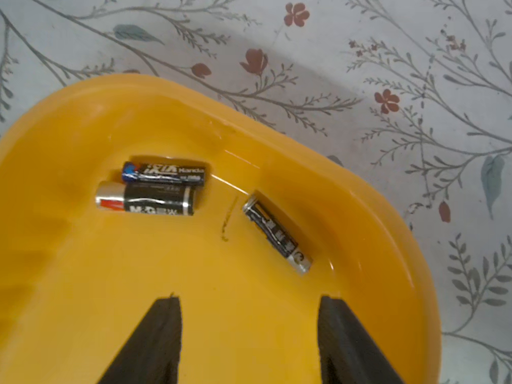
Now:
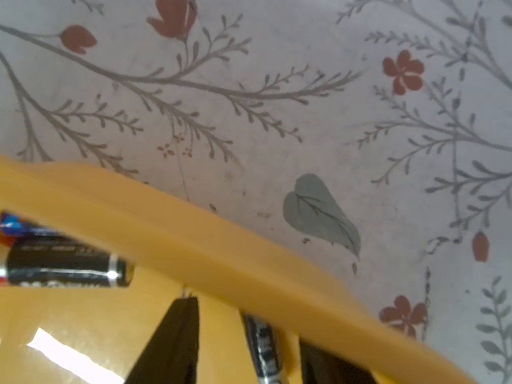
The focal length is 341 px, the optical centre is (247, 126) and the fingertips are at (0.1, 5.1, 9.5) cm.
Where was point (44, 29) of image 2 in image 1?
[183, 64]
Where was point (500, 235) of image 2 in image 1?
[457, 205]
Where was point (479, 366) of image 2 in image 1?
[453, 299]
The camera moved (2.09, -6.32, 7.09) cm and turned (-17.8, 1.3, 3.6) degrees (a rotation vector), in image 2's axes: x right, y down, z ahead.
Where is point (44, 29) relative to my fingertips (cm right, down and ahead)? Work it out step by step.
In image 1: (183, 64)
Lens distortion: small
With the camera's turn undone = (183, 64) rotated by (17.8, -1.3, -3.6) degrees = (159, -51)
Parallax in x = 159 - 44 = 115 px
Pixels from centre = 159 - 247 = -88 px
Depth = (focal length · move right - pixels from centre · move ahead) / parallax = (341 · 2.09 - (-88) · 7.09) / 115 = (712.69 - (-623.92)) / 115 = 1336.61 / 115 = 11.6 cm
Right of the camera ≈ -6.9 cm
Down from the camera ≈ -3.1 cm
Offset = (right, down, depth) - fingertips = (-6.9, -3.1, 11.6) - (0.1, 5.1, 9.5) = (-7.0, -8.2, 2.1) cm
If I closed now, would that point be between the fingertips? no
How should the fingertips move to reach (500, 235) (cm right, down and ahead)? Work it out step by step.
In image 1: (457, 205)
Lens distortion: small
With the camera's turn undone = (457, 205) rotated by (17.8, -1.3, -3.6) degrees = (444, 85)
Parallax in y = 85 - 235 = -150 px
Pixels from centre = 85 - 126 = -41 px
Depth = (focal length · move down - pixels from centre · move ahead) / parallax = (341 · (-6.32) - (-41) · 7.09) / (-150) = (-2155.12 - (-290.69)) / (-150) = -1864.43 / (-150) = 12.4 cm
Right of the camera ≈ 9.2 cm
Down from the camera ≈ 3.7 cm
Offset = (right, down, depth) - fingertips = (9.2, 3.7, 12.4) - (0.1, 5.1, 9.5) = (9.1, -1.4, 2.9) cm
If I closed now, would that point be between the fingertips? no
